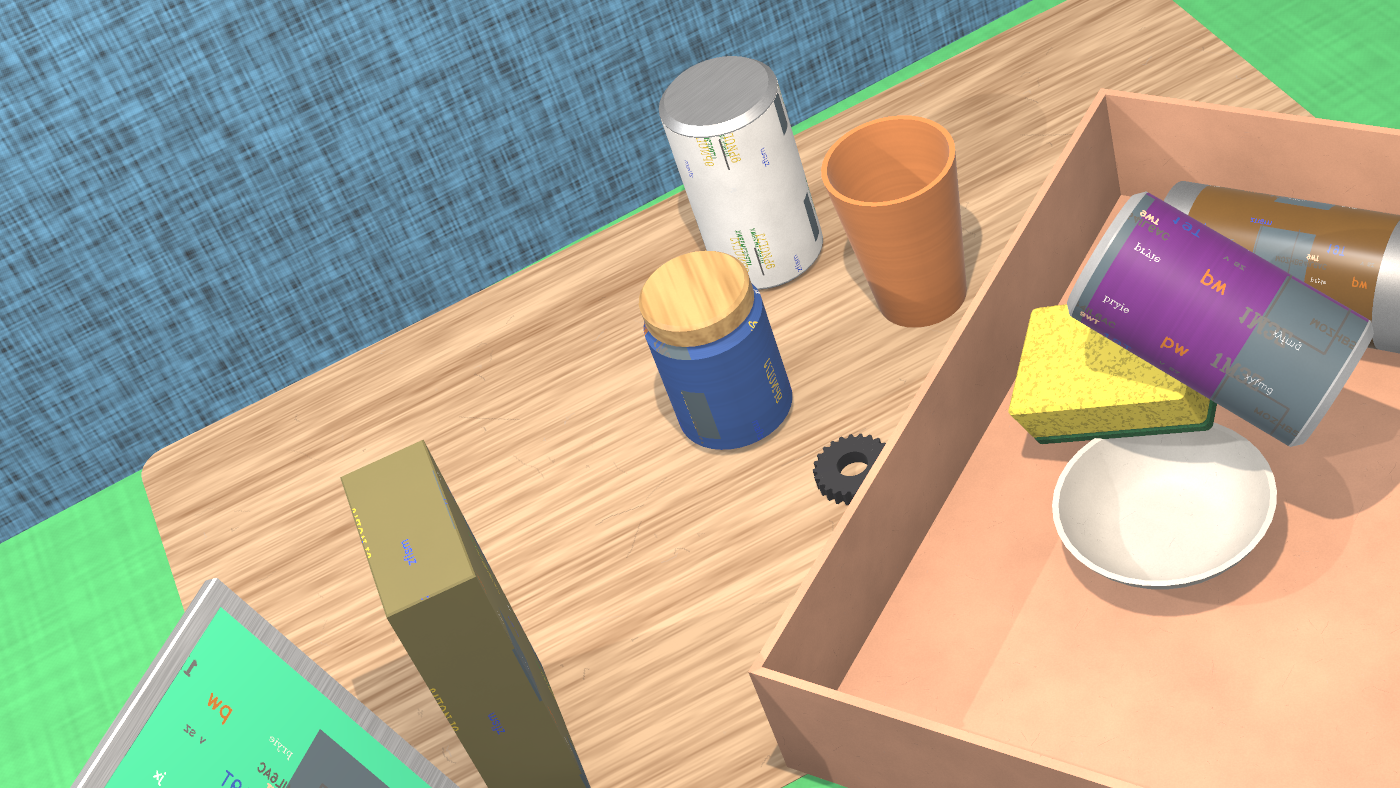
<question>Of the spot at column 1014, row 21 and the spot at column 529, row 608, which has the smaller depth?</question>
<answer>the spot at column 529, row 608</answer>
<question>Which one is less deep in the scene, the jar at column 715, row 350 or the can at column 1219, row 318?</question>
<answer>the can</answer>
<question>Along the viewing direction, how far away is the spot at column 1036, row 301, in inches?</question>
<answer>42.8 inches</answer>
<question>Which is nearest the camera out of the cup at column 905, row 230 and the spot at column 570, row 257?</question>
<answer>the cup at column 905, row 230</answer>
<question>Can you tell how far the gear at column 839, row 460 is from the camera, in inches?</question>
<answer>42.2 inches</answer>
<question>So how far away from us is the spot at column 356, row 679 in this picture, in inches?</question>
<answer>41.9 inches</answer>
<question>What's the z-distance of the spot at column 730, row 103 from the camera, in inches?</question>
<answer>43.7 inches</answer>
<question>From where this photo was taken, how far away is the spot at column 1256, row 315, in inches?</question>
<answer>35.8 inches</answer>
